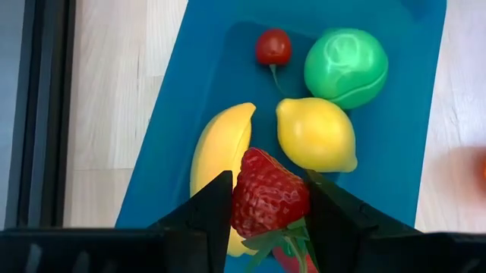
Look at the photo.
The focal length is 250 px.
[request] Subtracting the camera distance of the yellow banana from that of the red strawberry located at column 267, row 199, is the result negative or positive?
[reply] negative
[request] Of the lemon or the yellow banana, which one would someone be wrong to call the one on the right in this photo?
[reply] the yellow banana
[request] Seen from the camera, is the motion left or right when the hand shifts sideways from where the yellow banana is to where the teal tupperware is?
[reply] right
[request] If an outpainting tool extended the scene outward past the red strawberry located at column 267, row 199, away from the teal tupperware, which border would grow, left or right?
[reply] left
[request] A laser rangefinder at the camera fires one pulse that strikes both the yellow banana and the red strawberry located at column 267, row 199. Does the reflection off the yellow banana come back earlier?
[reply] no
